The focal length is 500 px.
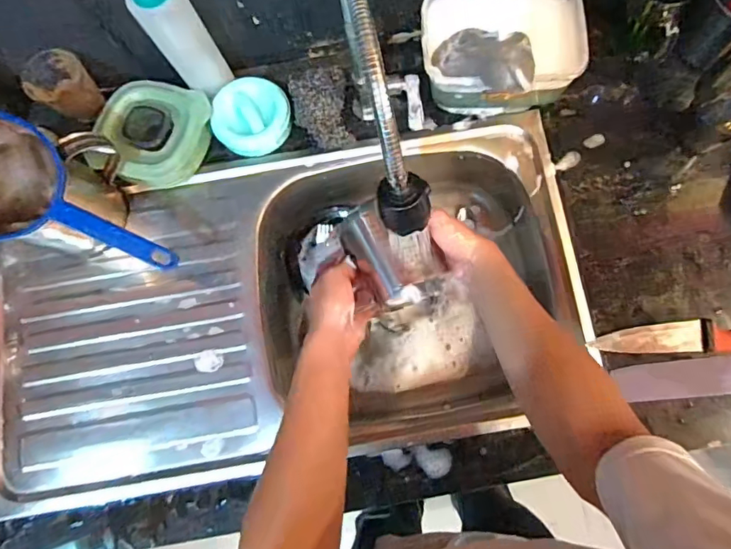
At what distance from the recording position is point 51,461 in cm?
63.7

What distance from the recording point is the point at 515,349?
483 mm

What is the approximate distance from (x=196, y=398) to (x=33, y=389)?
193mm

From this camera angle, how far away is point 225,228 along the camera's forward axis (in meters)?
0.678

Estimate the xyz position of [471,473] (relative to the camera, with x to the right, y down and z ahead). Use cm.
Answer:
(12.6, 23.1, 57.8)

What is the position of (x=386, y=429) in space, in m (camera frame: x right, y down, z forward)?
(0.033, 0.224, 0.731)

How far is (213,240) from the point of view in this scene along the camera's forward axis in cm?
66.8

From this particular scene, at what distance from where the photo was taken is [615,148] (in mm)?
649

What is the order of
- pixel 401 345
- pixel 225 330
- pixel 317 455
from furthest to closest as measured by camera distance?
pixel 401 345 → pixel 225 330 → pixel 317 455

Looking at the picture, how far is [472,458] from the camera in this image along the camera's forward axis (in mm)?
582

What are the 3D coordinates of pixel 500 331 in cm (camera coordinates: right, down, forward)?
(14.0, 5.8, 50.3)

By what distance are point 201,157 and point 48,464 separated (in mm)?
416

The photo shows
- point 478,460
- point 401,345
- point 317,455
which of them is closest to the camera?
point 317,455

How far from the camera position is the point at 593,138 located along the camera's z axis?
2.143ft

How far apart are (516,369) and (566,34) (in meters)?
0.434

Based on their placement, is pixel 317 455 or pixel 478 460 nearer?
pixel 317 455

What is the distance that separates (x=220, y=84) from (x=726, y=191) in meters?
0.685

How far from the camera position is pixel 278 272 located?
2.452 feet

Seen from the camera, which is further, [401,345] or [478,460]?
[401,345]

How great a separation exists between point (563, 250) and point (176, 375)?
0.505m

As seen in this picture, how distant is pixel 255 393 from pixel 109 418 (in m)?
0.178

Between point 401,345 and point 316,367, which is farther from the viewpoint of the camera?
point 401,345

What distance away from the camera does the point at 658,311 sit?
1.962 feet
